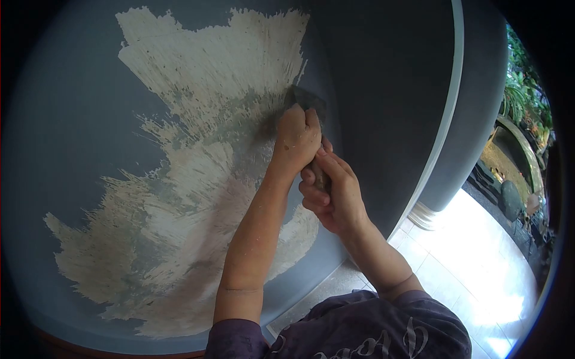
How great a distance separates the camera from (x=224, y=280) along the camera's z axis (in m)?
0.255

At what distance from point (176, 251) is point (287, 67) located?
0.355 metres

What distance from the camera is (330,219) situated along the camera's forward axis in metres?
0.226

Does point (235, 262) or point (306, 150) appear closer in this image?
point (306, 150)

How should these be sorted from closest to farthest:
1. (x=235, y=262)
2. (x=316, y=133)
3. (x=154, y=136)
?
(x=154, y=136) → (x=316, y=133) → (x=235, y=262)

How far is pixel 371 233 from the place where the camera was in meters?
0.210

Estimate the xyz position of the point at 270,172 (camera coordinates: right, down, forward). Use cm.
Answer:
(-1.1, -1.9, 22.5)

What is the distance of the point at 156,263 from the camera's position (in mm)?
264

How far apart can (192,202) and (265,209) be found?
0.117 m

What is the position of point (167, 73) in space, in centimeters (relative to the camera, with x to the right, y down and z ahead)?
(-12.0, -12.2, 14.1)

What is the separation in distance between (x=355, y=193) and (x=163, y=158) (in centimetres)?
23.4

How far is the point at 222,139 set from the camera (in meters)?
0.233

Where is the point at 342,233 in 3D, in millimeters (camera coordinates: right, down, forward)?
(81, 59, 223)

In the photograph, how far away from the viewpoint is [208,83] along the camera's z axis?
177 millimetres

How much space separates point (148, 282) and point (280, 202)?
0.329 metres

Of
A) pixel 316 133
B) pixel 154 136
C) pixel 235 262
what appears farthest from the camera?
pixel 235 262

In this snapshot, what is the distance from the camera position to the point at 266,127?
26.6cm

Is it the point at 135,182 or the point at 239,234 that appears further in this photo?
the point at 239,234

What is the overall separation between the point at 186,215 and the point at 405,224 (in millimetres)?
1825

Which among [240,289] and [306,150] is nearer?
[306,150]

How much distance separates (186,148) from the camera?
0.208 metres

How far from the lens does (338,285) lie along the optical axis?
140.0 centimetres

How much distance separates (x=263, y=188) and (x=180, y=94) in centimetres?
15.4
